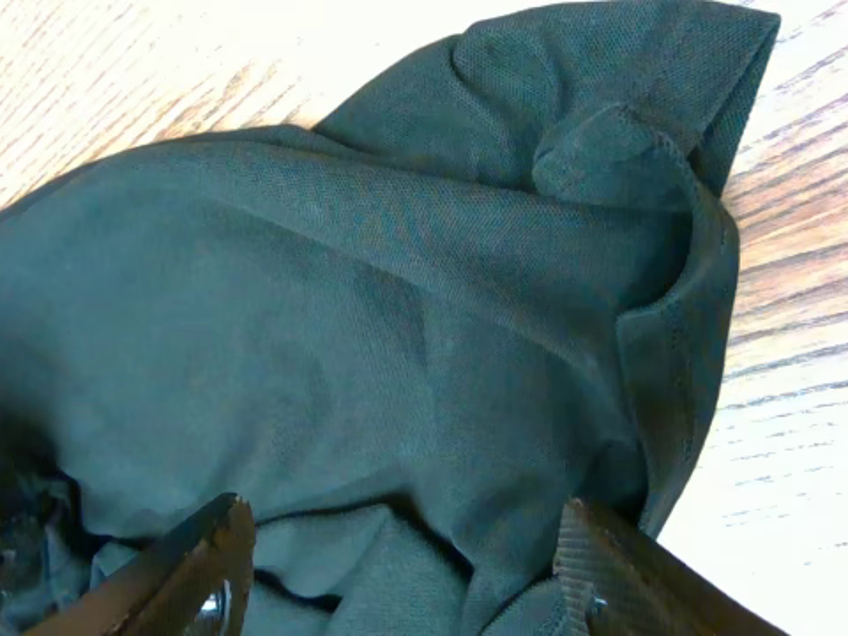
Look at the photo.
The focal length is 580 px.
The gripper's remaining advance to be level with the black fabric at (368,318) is 4.0 inches.
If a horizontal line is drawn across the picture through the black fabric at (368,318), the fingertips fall below it.
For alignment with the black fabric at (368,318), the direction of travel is left.
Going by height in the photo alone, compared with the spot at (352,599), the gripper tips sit higher.
